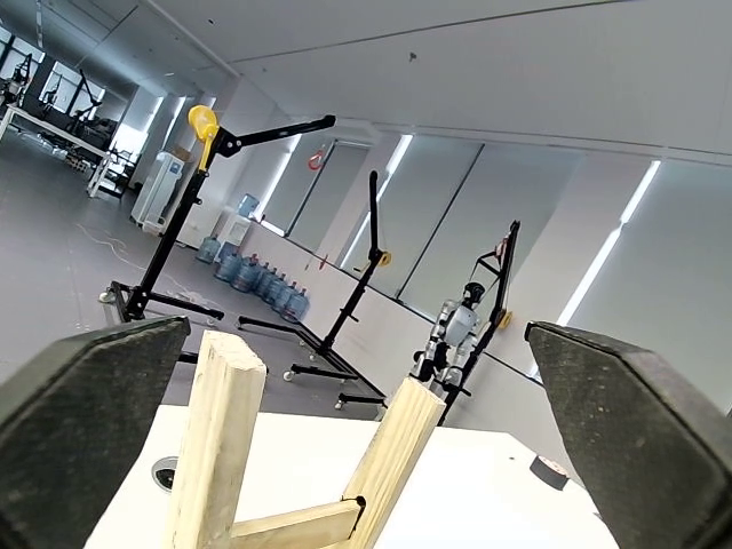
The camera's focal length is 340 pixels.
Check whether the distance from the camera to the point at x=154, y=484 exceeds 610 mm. No.
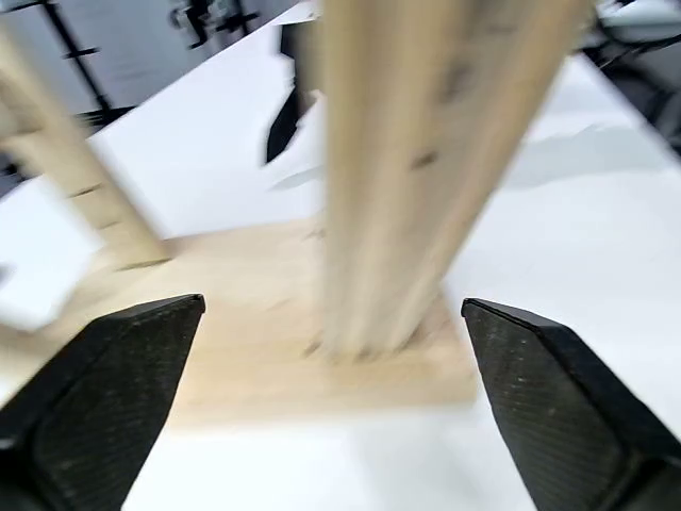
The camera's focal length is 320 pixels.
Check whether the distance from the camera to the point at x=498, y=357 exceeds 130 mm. No.
